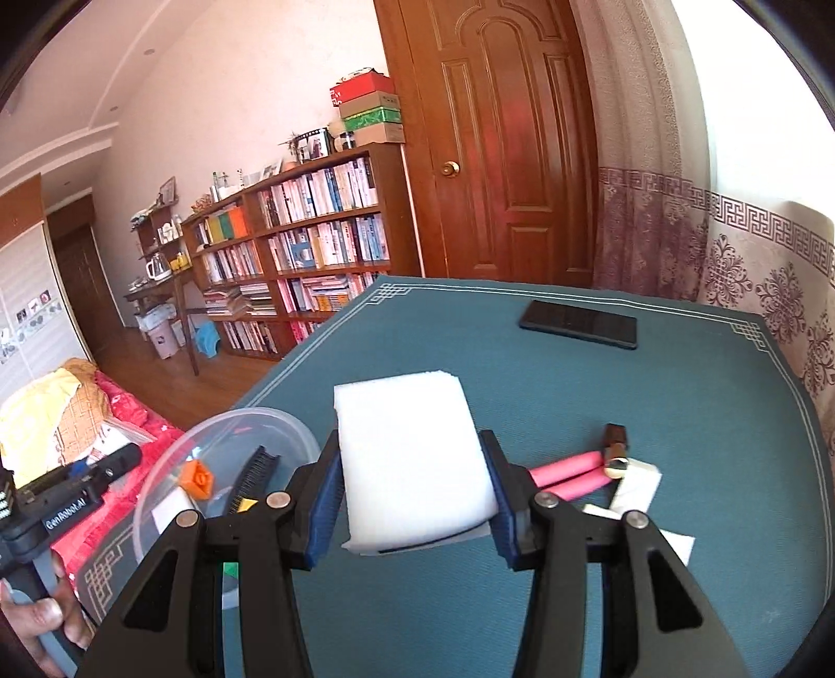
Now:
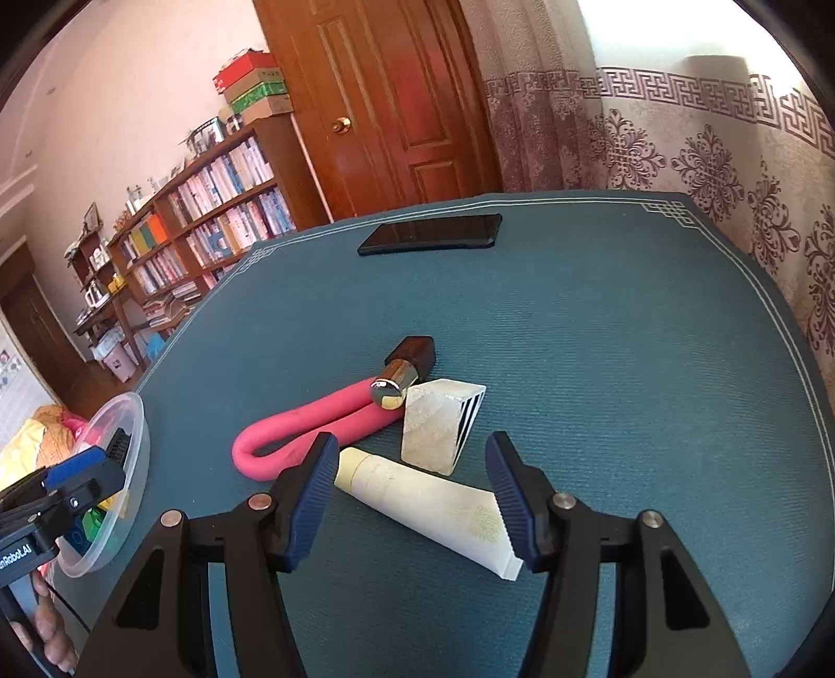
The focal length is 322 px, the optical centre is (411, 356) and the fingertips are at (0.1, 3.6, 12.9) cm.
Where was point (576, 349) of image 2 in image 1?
[702, 448]
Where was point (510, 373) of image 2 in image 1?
[666, 461]
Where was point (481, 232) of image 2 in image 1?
[628, 335]
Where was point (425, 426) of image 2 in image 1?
[633, 493]
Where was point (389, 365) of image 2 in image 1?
[613, 446]
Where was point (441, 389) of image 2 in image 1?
[641, 468]
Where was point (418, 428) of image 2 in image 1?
[628, 493]
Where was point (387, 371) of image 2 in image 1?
[615, 451]
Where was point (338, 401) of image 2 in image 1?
[567, 467]
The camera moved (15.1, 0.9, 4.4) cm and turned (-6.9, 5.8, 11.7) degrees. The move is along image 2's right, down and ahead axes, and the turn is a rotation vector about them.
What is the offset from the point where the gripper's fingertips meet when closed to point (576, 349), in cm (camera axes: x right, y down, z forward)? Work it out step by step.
In image 1: (702, 448)
Lens distortion: too large to triangulate
Depth by eye ≈ 18.3 cm
Right of the camera ≈ 10.4 cm
Down from the camera ≈ -0.5 cm
From the fingertips = (right, down, depth) − fingertips = (10.4, -0.5, 18.3) − (0.1, 3.6, 12.9) = (10.3, -4.1, 5.4) cm
Would the fingertips close on that exact spot? no
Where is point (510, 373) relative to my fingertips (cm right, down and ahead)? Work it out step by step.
In image 1: (666, 461)
Lens distortion: too large to triangulate
Depth by eye ≈ 18.6 cm
Right of the camera ≈ 5.9 cm
Down from the camera ≈ 1.0 cm
From the fingertips = (right, down, depth) − fingertips = (5.9, 1.0, 18.6) − (0.1, 3.6, 12.9) = (5.8, -2.6, 5.7) cm
Would the fingertips close on that exact spot? no
